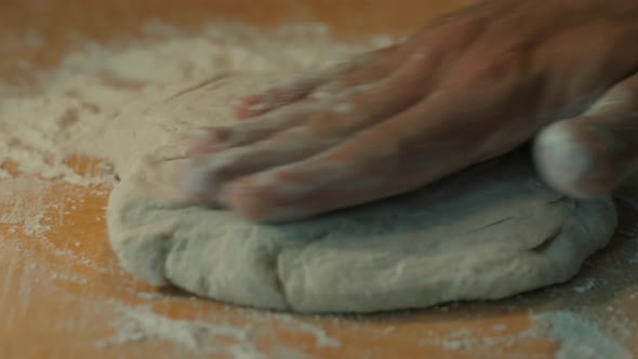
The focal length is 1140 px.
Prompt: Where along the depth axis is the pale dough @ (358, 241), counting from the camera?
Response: about 43.9 cm

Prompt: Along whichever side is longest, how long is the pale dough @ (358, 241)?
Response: about 19.0 cm

